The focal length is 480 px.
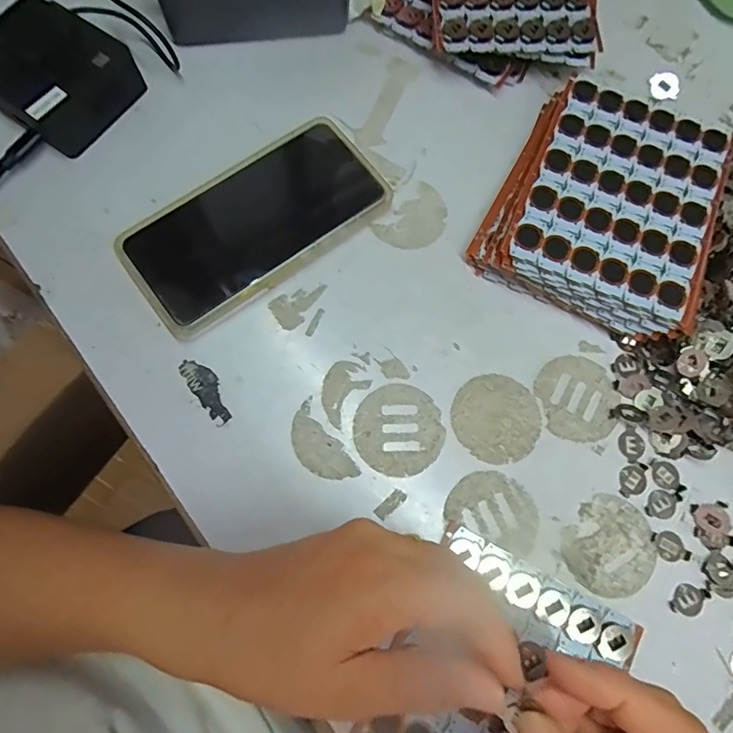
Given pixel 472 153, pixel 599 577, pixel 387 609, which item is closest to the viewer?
pixel 387 609

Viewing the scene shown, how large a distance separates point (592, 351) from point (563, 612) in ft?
0.511

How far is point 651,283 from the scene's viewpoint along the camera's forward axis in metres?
0.292

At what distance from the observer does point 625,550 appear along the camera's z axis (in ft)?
0.906

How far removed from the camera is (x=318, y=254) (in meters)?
0.312

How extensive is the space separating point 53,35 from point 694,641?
0.538m

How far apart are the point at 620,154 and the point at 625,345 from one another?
0.125m

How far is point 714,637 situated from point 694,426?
0.116m

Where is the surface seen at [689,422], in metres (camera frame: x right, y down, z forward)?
(0.193, 0.033, 0.289)

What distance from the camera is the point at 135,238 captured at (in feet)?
1.001

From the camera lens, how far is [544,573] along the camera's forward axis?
0.883 feet

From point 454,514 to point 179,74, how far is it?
0.360 meters

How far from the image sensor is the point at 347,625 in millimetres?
180

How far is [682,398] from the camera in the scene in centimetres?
29.9

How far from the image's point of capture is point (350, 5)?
36.5 centimetres

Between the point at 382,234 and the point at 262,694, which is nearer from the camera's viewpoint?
the point at 262,694

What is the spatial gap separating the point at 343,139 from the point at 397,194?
0.053m

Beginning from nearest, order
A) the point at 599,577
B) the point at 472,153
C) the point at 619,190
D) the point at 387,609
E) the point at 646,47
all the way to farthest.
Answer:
the point at 387,609 → the point at 599,577 → the point at 619,190 → the point at 472,153 → the point at 646,47

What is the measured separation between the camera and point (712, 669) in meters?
0.262

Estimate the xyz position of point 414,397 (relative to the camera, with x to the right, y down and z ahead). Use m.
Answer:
(0.030, 0.019, 0.296)

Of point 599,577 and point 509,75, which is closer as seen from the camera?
point 599,577

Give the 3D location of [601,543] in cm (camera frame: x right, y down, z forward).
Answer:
(13.4, 10.1, 27.6)

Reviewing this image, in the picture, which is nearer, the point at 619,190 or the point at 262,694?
the point at 262,694
